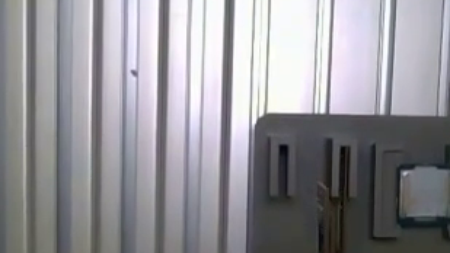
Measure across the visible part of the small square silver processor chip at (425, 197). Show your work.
Physical size ≈ 3.6 cm
Endpoints: (425, 166), (425, 224)
Apparent size = 224 − 166 = 58 px
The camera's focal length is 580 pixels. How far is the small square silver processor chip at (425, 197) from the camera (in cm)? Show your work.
Depth = focal length × physical size ÷ apparent size = 580 × 3.6 ÷ 58 = 36.0 cm
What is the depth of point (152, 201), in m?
0.357
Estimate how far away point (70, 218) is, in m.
0.355
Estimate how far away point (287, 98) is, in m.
0.356
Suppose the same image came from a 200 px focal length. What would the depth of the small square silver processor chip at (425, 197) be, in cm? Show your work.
Depth = focal length × physical size ÷ apparent size = 200 × 3.6 ÷ 58 = 12.4 cm
